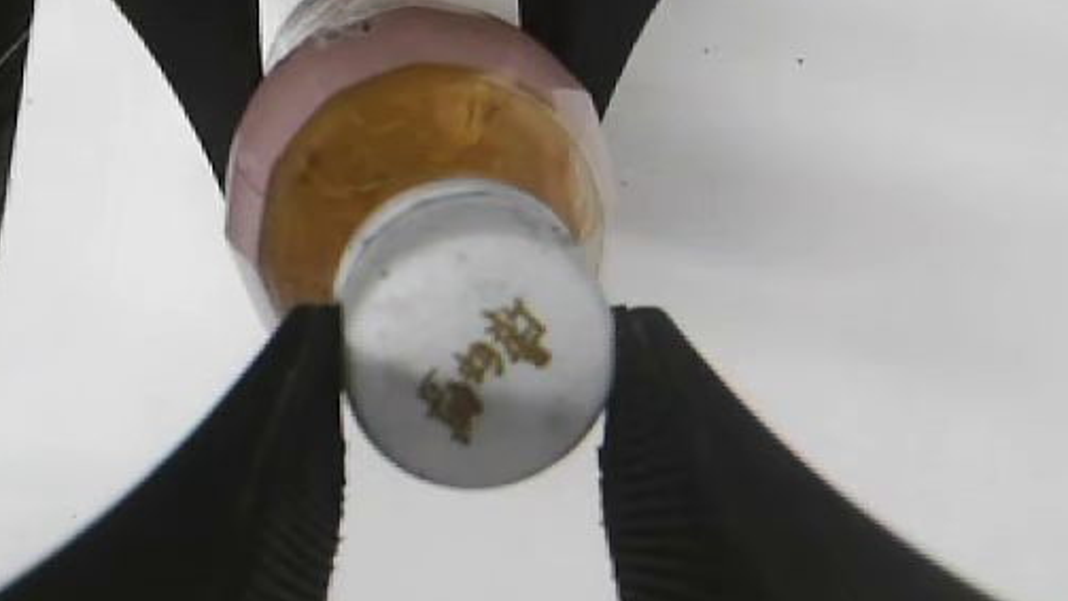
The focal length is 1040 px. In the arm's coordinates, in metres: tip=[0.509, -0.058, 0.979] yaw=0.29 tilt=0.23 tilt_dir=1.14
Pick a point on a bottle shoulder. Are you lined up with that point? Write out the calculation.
Bottle shoulder: at (423, 158)
Where the gripper would land: (479, 392)
Error right in the image ≈ -0.003 m
Error up in the image ≈ 0.024 m
Image right, in the arm's axes = (cos(yaw), sin(yaw)) = (cos(0.29), sin(0.29)) = (0.958, 0.286)
Image up, in the arm's axes = (-sin(yaw), cos(yaw)) = (-0.286, 0.958)
Move = error right · image right + error up · image up = -0.003 · (0.958, 0.286) + 0.024 · (-0.286, 0.958) = (-0.010, 0.022) m
Goal = tip + move = (0.509, -0.058) + (-0.010, 0.022) = (0.499, -0.036) m
Length of the move = √((-0.010)² + 0.022²) = 0.024 m
Lined up (within 0.02 m)? 0.024 ≥ 0.02, so no
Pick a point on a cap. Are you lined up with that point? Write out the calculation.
Cap: at (474, 368)
Where the gripper would land: (479, 392)
Error right in the image ≈ -0.002 m
Error up in the image ≈ 0.010 m
Image right, in the arm's axes = (cos(yaw), sin(yaw)) = (cos(0.29), sin(0.29)) = (0.958, 0.286)
Image up, in the arm's axes = (-sin(yaw), cos(yaw)) = (-0.286, 0.958)
Move = error right · image right + error up · image up = -0.002 · (0.958, 0.286) + 0.010 · (-0.286, 0.958) = (-0.005, 0.009) m
Goal = tip + move = (0.509, -0.058) + (-0.005, 0.009) = (0.504, -0.049) m
Length of the move = √((-0.005)² + 0.009²) = 0.010 m
Lined up (within 0.02 m)? 0.010 < 0.02, so yes
